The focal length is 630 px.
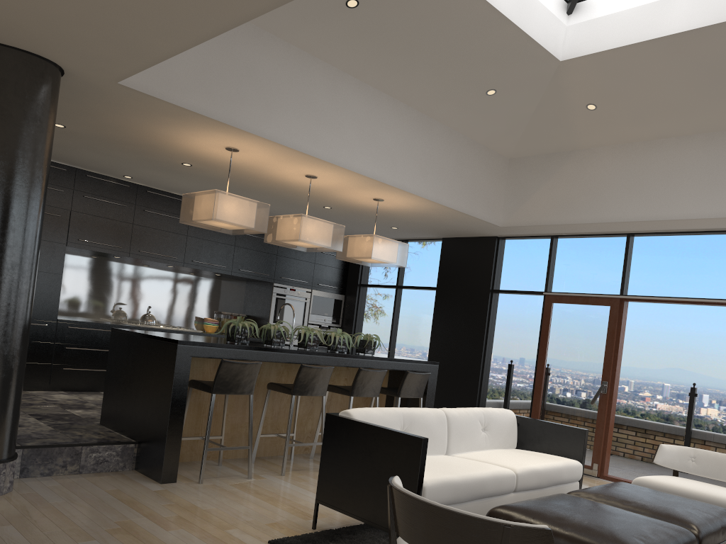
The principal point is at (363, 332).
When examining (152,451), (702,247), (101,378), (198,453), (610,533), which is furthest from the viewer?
(101,378)

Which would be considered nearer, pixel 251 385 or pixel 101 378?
pixel 251 385

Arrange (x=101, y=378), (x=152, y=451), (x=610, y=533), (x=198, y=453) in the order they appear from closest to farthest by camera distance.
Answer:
(x=610, y=533)
(x=152, y=451)
(x=198, y=453)
(x=101, y=378)

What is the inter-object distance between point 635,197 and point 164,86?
4604 mm

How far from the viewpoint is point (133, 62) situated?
377 centimetres

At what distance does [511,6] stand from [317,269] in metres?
5.18

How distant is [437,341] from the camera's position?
28.3 feet

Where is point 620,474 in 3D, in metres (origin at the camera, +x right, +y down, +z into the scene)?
(3.01, 1.67, 7.34)

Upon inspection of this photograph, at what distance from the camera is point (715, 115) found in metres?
5.67

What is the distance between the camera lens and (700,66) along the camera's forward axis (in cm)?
518

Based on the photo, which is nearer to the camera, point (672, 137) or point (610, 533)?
point (610, 533)

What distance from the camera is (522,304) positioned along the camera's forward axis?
25.7 feet

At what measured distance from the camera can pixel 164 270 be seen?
8.53m

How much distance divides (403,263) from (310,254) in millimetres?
3001

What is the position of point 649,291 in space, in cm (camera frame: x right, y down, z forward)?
(310, -44, 676)

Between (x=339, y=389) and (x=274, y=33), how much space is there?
10.3 ft

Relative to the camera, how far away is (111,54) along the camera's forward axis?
3683 mm

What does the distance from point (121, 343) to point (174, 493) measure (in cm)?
152

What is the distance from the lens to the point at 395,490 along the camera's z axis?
8.40 ft

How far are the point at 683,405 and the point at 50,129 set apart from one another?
775 centimetres

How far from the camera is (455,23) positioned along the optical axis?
5.02m

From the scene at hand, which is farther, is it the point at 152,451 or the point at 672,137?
the point at 672,137

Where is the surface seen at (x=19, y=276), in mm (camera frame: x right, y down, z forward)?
(-2129, -343, 3879)
